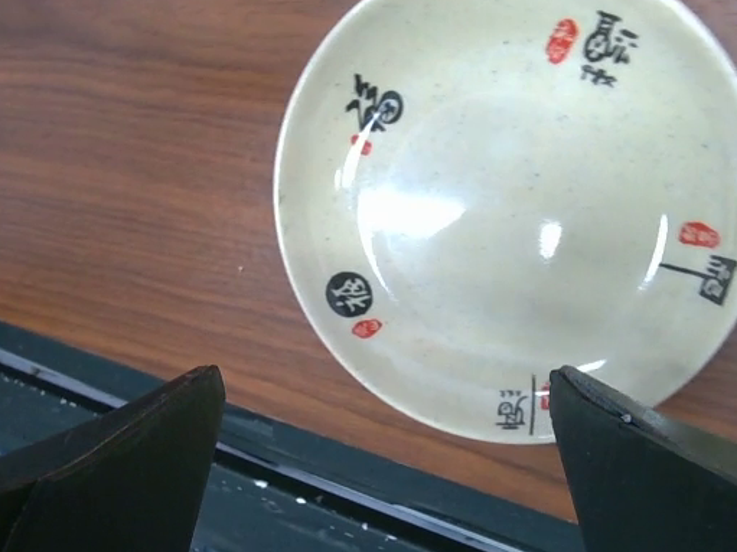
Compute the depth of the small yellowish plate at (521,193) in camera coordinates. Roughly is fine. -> 18cm
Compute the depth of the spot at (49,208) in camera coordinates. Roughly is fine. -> 29cm
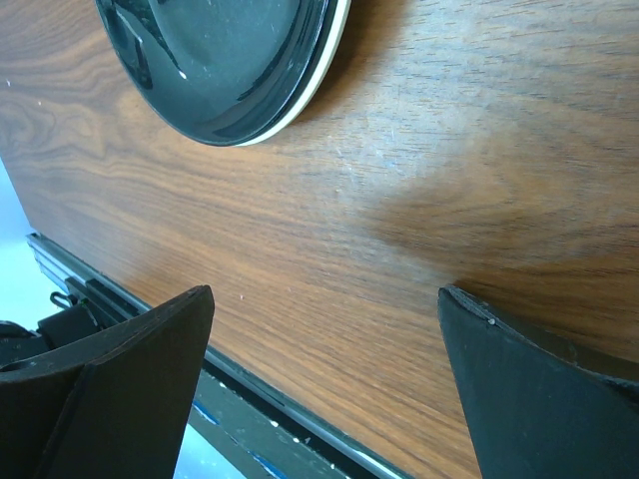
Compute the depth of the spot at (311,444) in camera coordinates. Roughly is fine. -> 28cm
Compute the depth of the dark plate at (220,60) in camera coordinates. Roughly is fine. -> 15cm
